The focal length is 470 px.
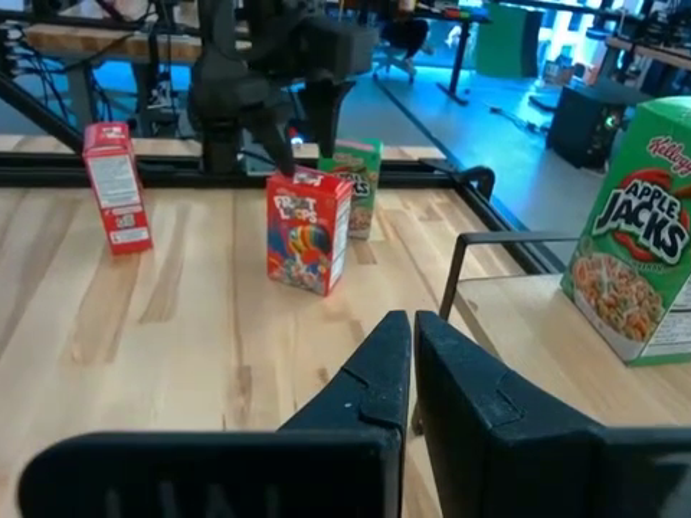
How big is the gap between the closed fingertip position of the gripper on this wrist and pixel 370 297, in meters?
0.402

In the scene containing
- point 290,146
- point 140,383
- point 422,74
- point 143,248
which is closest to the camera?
point 140,383

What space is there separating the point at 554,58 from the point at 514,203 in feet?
9.376

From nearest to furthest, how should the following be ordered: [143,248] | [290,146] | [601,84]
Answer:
[290,146] < [143,248] < [601,84]

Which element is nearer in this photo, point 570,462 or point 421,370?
point 570,462

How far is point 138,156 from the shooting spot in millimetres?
708

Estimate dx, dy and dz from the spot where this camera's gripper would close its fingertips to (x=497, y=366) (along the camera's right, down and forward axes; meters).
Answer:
(0.007, 0.000, -0.032)

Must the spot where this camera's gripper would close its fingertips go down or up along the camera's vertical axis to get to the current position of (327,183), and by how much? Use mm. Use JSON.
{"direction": "up", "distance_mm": 90}

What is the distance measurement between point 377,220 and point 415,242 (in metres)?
0.068

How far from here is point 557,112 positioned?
3498 millimetres

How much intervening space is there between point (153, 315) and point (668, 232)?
0.419 metres

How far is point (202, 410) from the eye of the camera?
0.373m

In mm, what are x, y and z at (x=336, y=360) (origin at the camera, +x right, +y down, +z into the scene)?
(-8, 91, 428)

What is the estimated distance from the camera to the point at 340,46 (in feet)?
1.218

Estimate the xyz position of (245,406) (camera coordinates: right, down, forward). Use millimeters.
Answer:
(-79, 117, 379)

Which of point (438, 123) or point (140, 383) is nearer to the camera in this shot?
point (140, 383)

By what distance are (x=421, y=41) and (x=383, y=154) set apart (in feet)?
13.697

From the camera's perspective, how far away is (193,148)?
2.601ft

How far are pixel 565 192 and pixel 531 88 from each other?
237.0 centimetres

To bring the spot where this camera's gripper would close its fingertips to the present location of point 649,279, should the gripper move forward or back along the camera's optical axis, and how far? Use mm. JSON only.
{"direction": "forward", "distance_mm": 117}

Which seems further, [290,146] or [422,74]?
[422,74]

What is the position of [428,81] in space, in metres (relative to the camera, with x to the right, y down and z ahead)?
(0.891, -1.903, 4.988)

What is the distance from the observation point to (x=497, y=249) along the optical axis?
0.616m

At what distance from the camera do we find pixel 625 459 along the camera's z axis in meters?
0.034

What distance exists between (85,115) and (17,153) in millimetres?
1066

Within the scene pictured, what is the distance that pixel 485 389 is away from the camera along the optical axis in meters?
0.068

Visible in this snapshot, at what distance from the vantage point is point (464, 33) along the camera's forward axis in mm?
4556
